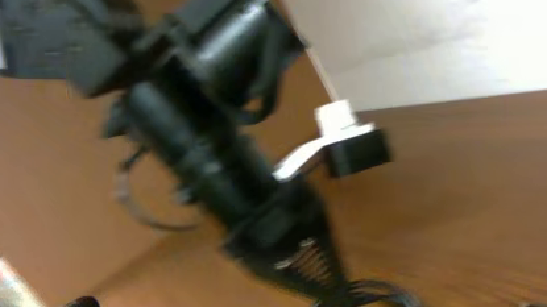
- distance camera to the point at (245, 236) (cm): 27.4
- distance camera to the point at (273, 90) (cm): 26.8
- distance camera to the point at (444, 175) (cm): 49.5
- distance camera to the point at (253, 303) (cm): 48.6
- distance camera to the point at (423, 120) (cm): 66.8
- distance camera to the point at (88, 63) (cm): 24.5
